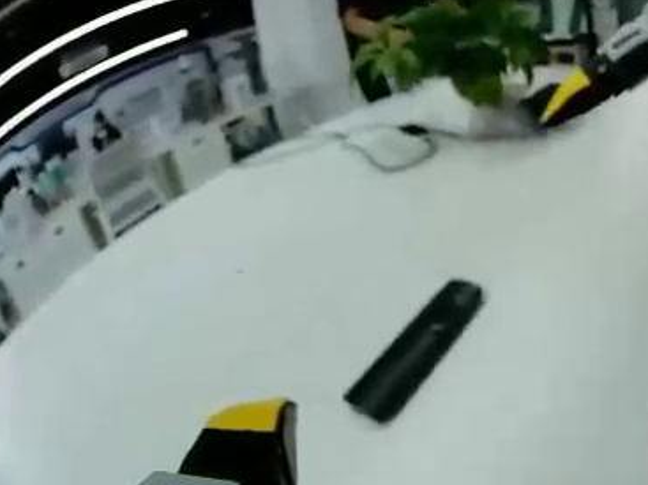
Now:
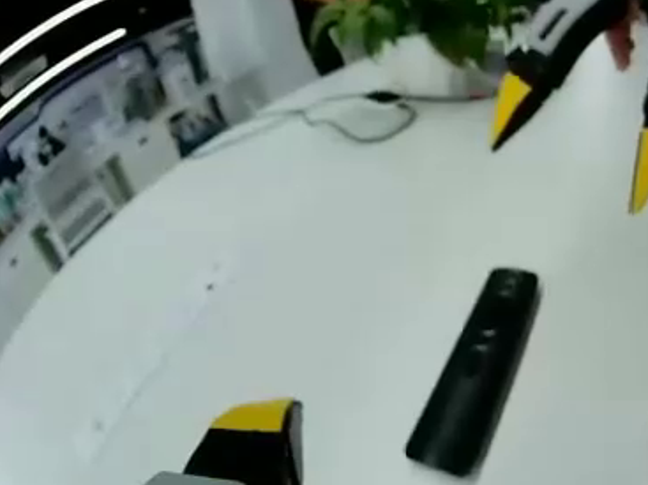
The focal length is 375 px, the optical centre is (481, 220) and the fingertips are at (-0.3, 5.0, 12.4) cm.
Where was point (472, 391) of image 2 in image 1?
[409, 367]
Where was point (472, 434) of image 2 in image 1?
[396, 398]
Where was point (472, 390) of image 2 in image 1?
[407, 366]
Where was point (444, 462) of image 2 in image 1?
[370, 412]
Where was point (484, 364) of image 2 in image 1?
[422, 349]
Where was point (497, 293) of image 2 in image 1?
[448, 300]
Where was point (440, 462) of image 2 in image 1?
[367, 411]
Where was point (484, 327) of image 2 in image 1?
[434, 322]
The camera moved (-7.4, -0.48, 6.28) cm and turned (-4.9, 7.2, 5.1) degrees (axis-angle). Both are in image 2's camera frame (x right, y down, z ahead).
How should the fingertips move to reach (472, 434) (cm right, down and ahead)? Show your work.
Match in image 1: (396, 398)
Lens distortion: too large to triangulate
Estimated depth ≈ 17.8 cm
Right of the camera ≈ -0.5 cm
Down from the camera ≈ 11.5 cm
From the fingertips = (right, down, depth) - fingertips = (-0.5, 11.5, 17.8) - (-0.3, 5.0, 12.4) = (-0.2, 6.5, 5.4) cm
Is that point where the fingertips would close? no
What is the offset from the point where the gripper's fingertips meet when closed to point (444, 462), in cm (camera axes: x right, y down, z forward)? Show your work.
Match in image 1: (370, 412)
Lens distortion: too large to triangulate
Estimated depth ≈ 16.4 cm
Right of the camera ≈ -2.0 cm
Down from the camera ≈ 12.5 cm
From the fingertips = (right, down, depth) - fingertips = (-2.0, 12.5, 16.4) - (-0.3, 5.0, 12.4) = (-1.7, 7.5, 4.0) cm
Is that point where the fingertips would close? no
